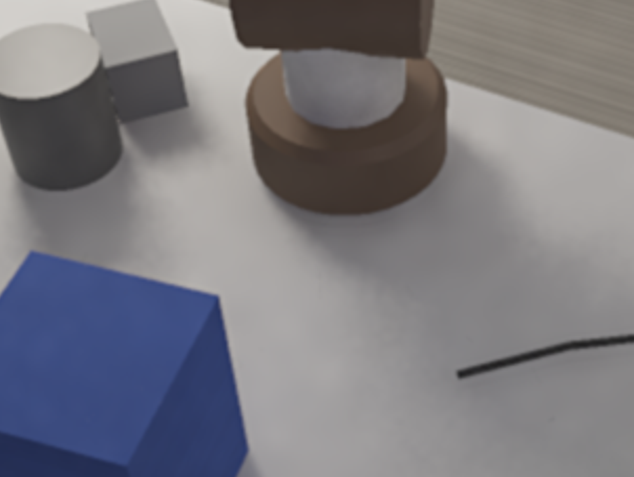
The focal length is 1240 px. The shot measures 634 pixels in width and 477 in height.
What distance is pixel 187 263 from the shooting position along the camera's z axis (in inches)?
19.29

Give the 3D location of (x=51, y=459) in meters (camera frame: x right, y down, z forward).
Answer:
(-0.072, 0.060, 0.341)

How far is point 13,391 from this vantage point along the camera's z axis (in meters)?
0.349

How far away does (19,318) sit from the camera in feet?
1.205

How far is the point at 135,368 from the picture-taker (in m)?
0.351

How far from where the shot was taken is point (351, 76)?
46.8 cm

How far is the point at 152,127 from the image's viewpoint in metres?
0.547

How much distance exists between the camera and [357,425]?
431 mm

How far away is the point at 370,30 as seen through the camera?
0.441 meters

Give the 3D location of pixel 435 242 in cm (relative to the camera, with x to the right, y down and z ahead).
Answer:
(4.7, 0.2, 48.9)
